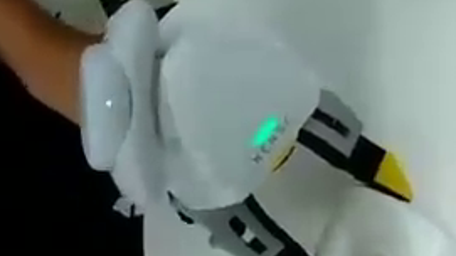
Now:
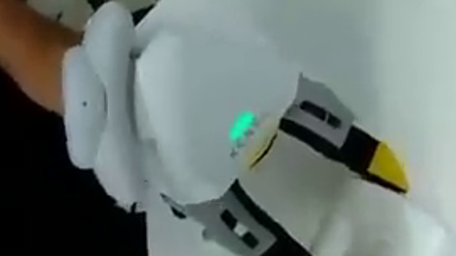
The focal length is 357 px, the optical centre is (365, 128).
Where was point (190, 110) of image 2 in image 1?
[221, 112]
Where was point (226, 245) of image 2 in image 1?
[233, 251]
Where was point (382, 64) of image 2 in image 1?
[389, 75]
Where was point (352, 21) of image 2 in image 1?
[360, 31]
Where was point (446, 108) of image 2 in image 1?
[451, 120]
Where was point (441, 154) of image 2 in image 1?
[445, 164]
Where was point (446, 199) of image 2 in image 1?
[449, 209]
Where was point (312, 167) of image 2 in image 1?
[316, 174]
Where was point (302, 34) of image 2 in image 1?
[309, 42]
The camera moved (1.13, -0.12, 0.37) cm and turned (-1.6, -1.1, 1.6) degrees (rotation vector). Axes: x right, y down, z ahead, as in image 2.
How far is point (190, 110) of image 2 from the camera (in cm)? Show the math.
Same point in image 1: (221, 112)
Lens distortion: too large to triangulate
Estimated depth ≈ 9.9 cm
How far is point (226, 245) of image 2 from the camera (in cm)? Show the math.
Same point in image 1: (233, 251)
Lens distortion: too large to triangulate
Estimated depth ≈ 17.3 cm
